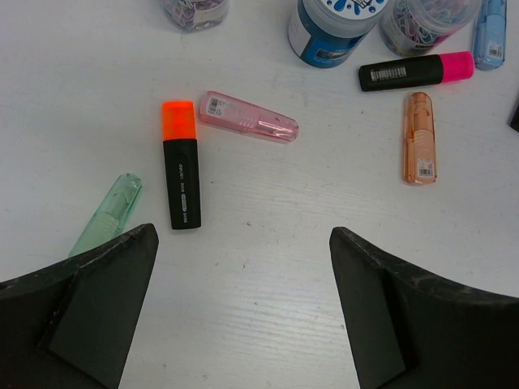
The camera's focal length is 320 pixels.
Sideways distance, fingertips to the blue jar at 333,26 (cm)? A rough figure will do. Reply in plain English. I need to move sideways to line up with the blue jar at 333,26, and the move is 6 centimetres right.
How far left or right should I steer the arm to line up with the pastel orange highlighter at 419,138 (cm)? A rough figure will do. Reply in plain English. The left/right displacement of the pastel orange highlighter at 419,138 relative to the tool tip is 15 centimetres right.
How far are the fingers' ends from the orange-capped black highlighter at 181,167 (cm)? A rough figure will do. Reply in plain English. Measured from the fingertips, the orange-capped black highlighter at 181,167 is 13 centimetres away.
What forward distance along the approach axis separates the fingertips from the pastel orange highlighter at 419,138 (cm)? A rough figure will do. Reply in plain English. In the gripper's forward direction, the gap from the tips to the pastel orange highlighter at 419,138 measures 14 centimetres.
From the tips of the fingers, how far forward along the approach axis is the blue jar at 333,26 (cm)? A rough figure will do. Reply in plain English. For the fingertips to be even with the blue jar at 333,26, the arm must advance 16 centimetres.
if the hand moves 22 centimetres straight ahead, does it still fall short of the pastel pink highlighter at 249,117 No
